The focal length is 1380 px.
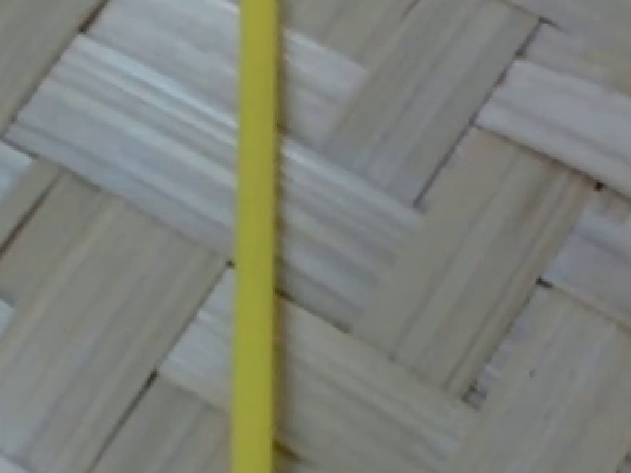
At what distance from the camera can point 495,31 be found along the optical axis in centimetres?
16.1

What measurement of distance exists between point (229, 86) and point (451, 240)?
0.098 feet

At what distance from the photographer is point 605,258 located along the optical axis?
0.493 feet

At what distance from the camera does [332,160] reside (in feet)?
0.50

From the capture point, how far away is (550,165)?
0.506 feet

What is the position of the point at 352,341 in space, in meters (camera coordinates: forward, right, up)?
(0.146, 0.004, -0.011)

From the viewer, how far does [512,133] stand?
15.6cm

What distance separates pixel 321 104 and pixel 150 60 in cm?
2.0

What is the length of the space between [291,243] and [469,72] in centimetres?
2.9

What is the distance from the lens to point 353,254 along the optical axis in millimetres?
149

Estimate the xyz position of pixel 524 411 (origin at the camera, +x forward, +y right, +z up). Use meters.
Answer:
(0.143, 0.021, -0.018)

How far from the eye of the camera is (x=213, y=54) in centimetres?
15.7

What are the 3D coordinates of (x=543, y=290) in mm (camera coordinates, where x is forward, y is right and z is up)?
(149, 24, -6)

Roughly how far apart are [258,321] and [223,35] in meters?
0.03

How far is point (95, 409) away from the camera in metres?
0.14

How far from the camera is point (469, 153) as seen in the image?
0.15 metres

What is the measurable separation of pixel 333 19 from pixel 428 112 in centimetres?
1.5

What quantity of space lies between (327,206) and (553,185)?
2.4 cm
